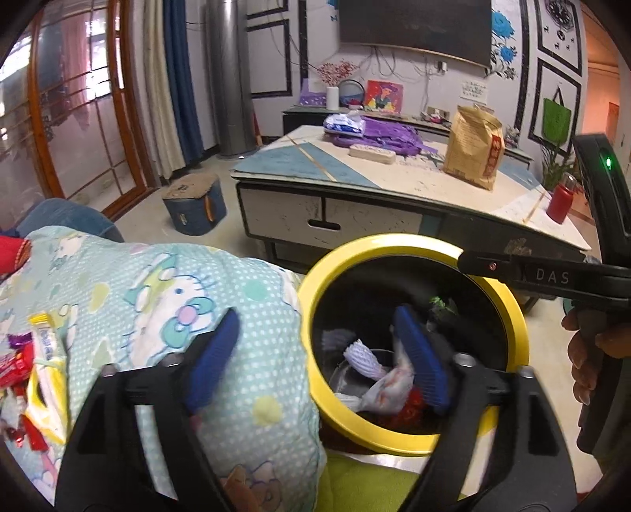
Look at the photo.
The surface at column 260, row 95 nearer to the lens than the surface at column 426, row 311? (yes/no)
no
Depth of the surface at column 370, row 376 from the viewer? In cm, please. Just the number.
37.6
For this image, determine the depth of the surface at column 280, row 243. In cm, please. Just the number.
87.6
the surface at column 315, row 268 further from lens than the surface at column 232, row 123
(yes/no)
no
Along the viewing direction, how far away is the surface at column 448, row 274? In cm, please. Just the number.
30.3
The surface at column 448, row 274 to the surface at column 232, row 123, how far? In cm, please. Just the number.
218.9
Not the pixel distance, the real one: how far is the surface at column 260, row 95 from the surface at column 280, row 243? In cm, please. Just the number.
189.4
